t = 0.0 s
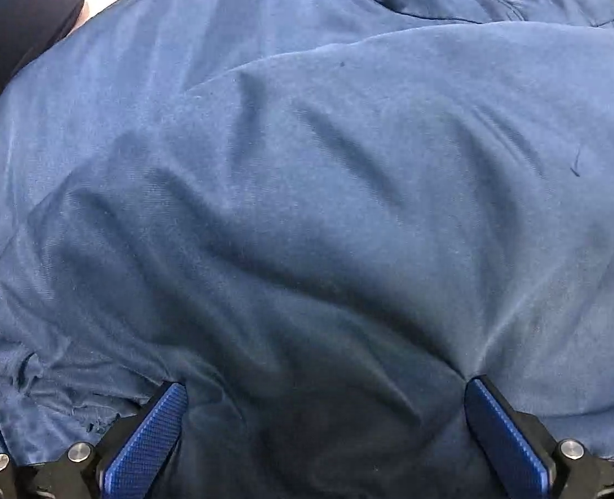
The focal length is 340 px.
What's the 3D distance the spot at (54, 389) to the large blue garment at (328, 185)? 13.4 cm
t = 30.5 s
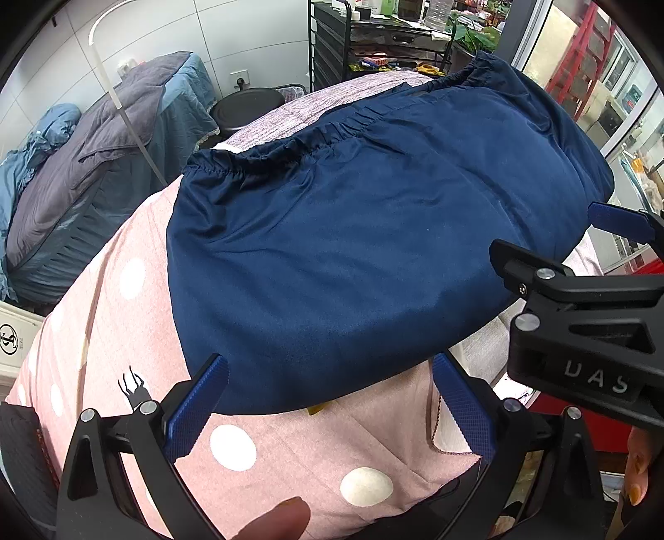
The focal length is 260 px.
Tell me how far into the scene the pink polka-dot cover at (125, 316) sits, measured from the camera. 33.3 cm
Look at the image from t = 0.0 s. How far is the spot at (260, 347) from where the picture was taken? 9.7 cm
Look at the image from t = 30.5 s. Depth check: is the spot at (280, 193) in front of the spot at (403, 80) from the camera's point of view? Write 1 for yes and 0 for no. 1
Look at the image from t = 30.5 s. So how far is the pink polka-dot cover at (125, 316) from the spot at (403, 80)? 72.5 cm
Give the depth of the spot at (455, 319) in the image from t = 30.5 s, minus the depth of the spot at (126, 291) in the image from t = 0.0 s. 6.7 cm
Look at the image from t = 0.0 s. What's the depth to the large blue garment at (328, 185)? 9.8 cm
